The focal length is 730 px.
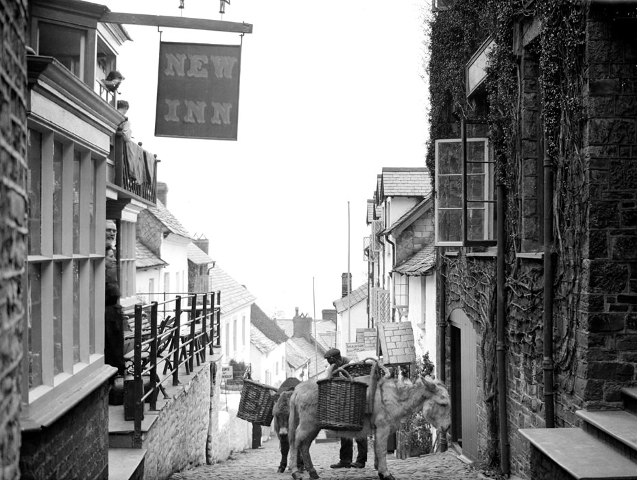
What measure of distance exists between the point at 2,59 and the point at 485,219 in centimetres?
865

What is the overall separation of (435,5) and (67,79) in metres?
9.59

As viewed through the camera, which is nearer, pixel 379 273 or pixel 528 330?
pixel 528 330

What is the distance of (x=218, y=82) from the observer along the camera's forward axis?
24.3 feet

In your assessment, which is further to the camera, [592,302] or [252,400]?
[252,400]

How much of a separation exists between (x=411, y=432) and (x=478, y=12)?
877 centimetres

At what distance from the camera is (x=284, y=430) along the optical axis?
9.77 m

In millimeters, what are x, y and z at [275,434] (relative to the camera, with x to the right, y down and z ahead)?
(-1939, 8724, 32688)

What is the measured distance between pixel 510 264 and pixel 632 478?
13.6ft

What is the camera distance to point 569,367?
6973 millimetres

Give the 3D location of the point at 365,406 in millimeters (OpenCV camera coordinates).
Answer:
(569, 1999, 8758)

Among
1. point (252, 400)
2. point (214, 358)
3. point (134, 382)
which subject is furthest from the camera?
point (214, 358)

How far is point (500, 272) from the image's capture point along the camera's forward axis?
9.19 meters

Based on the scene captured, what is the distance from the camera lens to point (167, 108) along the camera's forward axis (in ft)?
24.3

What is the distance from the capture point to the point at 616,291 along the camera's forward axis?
21.1 feet

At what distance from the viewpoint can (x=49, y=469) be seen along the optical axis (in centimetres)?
453

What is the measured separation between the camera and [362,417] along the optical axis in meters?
8.55

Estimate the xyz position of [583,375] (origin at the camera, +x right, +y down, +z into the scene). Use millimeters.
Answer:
(2382, 1219, 6555)

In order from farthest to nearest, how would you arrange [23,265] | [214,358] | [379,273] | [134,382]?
[379,273]
[214,358]
[134,382]
[23,265]

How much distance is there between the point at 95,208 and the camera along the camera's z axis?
19.6 feet

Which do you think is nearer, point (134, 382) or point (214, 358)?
point (134, 382)

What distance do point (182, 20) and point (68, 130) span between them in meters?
2.73

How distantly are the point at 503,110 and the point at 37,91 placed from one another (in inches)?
246
